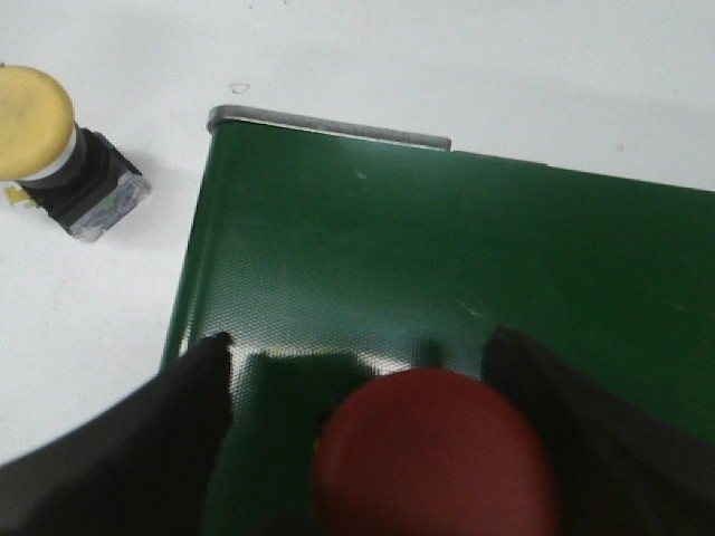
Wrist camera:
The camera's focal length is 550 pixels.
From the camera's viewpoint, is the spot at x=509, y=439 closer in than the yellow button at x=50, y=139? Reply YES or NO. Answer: YES
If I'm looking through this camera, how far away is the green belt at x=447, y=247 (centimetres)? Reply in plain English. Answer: The camera is 17.2 centimeters from the green belt at x=447, y=247.
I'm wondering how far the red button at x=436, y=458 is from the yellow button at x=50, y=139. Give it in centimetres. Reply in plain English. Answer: roughly 15.0 centimeters
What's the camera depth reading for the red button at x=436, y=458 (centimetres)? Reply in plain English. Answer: I'd say 8.8 centimeters.
